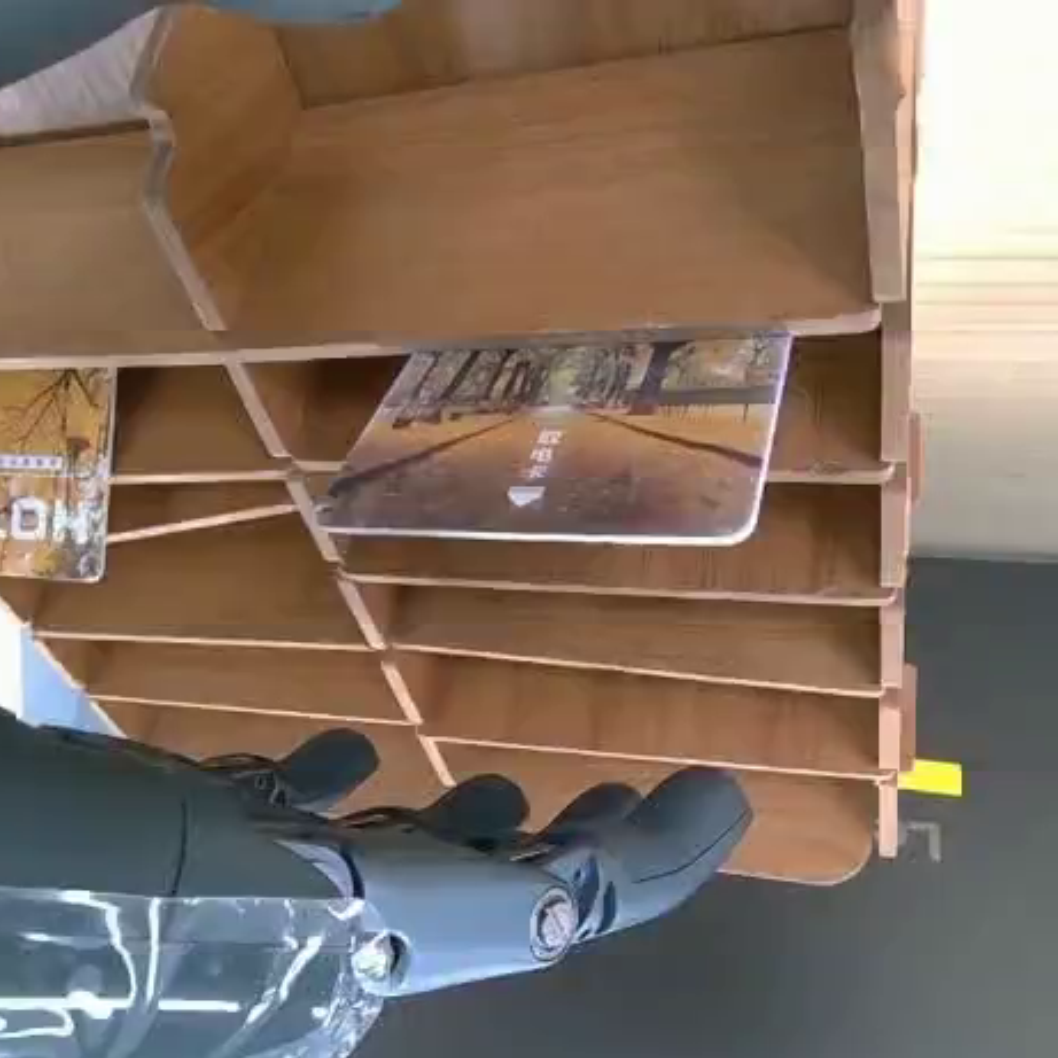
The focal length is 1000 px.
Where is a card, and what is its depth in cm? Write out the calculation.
Location: (563, 441)
Opposite edges: (359, 439), (772, 439)
Span in pixels = 772 − 359 = 413 px
True span ≈ 5.3 cm
Distance = focal length × true span ÷ span in pixels = 1000 × 5.3 ÷ 413 = 12.8 cm
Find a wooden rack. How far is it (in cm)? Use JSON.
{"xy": [469, 170], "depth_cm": 15.5}
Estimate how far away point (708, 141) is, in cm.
14.1
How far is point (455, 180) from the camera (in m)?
0.15
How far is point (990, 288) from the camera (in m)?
0.24
